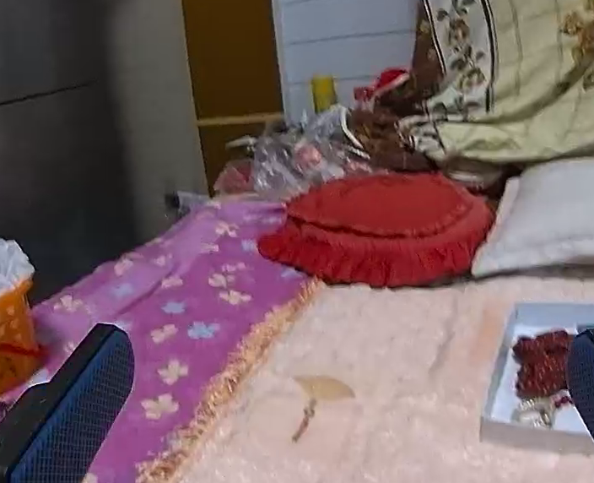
Depth-wise, pixel x=207, y=311 or pixel x=32, y=16: which comes first? Answer: Pixel x=207, y=311.
Next: pixel x=429, y=154 or pixel x=182, y=151, which is closer to the camera? Answer: Pixel x=429, y=154.
Estimate how far from the lens pixel x=273, y=132 is. (in mm) Answer: 1211 mm.
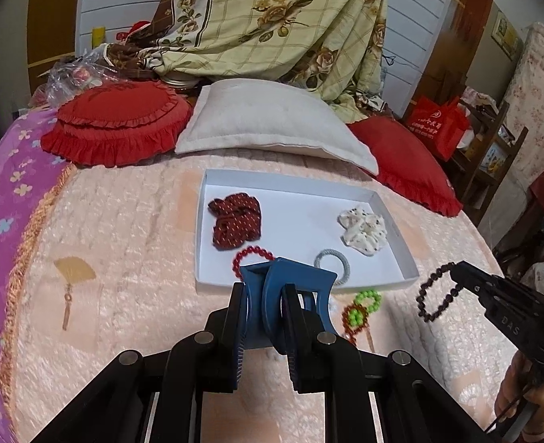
Depth-wise, pixel x=103, y=357 or pixel x=201, y=42: which comes first? Answer: Pixel x=103, y=357.
Next: pixel x=279, y=55 or pixel x=162, y=415, which is closer to the camera? Answer: Pixel x=162, y=415.
Estimate how far from the lens pixel x=306, y=172 is. (in mm) Answer: 507 mm.
